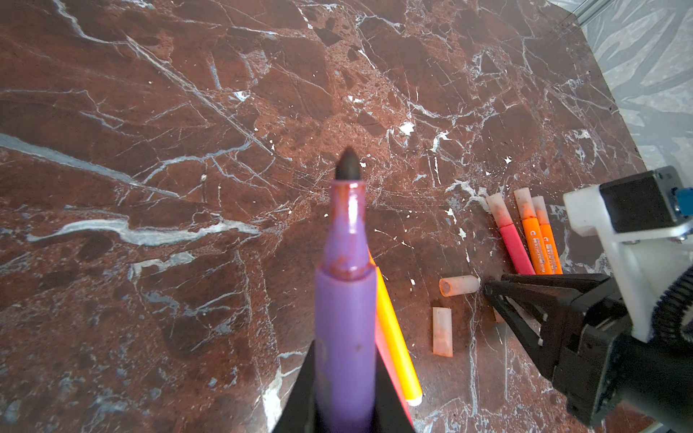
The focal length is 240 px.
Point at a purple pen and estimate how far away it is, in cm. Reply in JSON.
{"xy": [345, 275], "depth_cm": 5.2}
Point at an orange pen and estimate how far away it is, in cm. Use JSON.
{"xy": [523, 197], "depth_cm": 29.7}
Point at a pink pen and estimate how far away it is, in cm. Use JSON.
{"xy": [496, 205], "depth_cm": 27.7}
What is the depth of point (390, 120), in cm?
27.0
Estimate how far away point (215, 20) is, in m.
0.227
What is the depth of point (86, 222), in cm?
15.3
